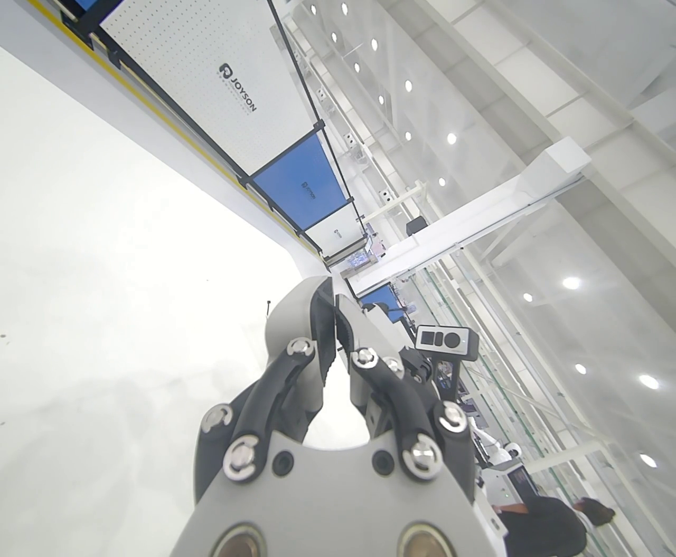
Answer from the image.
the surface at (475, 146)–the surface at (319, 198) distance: 8 feet
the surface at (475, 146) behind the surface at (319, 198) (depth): 2 feet
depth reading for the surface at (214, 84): 5 feet
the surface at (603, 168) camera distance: 7 feet
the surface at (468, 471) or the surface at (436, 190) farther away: the surface at (436, 190)
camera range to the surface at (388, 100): 16 feet
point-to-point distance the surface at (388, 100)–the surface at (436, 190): 7 feet
